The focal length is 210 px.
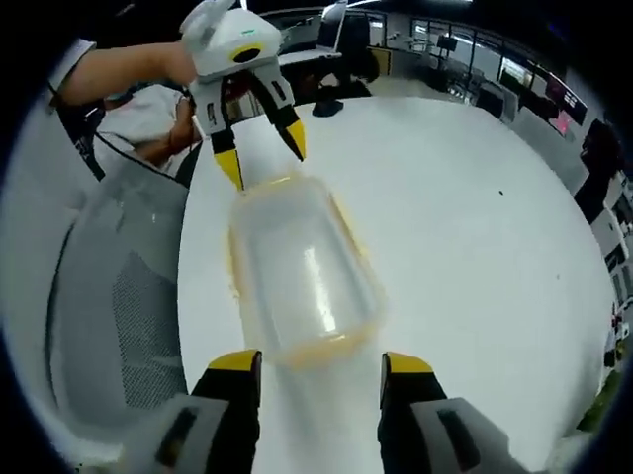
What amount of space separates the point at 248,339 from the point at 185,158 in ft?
2.476

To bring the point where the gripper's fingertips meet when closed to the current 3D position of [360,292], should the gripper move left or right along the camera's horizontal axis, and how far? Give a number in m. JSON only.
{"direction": "right", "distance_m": 0.037}

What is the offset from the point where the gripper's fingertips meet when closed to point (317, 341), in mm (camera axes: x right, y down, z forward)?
(-10, 38, 73)

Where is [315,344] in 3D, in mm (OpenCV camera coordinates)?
(-2, 96, 199)

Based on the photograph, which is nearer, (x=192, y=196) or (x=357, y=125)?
(x=192, y=196)

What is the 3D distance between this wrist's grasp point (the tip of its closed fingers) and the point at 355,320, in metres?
0.087

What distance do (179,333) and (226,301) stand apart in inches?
3.30

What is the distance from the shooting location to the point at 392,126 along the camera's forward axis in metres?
0.404

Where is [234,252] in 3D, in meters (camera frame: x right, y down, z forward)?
(-0.110, 0.002, 0.265)

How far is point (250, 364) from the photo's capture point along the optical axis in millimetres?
86

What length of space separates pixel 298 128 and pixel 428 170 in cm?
25.0

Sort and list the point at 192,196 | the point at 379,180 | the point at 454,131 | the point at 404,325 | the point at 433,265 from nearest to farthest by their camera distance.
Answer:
the point at 404,325 < the point at 433,265 < the point at 379,180 < the point at 192,196 < the point at 454,131

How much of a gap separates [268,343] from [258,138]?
1.394 feet

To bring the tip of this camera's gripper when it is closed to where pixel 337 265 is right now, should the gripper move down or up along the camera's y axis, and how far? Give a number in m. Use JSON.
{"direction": "up", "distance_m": 0.038}

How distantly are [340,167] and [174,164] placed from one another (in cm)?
71.4

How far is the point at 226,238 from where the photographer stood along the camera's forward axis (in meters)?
0.278

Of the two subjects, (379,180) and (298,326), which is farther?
(379,180)

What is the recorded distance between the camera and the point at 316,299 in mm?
224

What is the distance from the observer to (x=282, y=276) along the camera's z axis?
0.241 metres

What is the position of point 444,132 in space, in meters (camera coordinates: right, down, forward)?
(0.322, -0.298, 0.392)

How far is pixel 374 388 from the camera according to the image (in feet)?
0.555

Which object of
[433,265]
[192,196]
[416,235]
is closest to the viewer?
[433,265]

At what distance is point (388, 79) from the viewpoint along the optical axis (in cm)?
231.7

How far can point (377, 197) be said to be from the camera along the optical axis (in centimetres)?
29.0

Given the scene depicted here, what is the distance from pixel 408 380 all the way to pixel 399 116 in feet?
1.904

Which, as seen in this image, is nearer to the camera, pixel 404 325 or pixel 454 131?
pixel 404 325

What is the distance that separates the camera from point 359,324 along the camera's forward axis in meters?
0.205
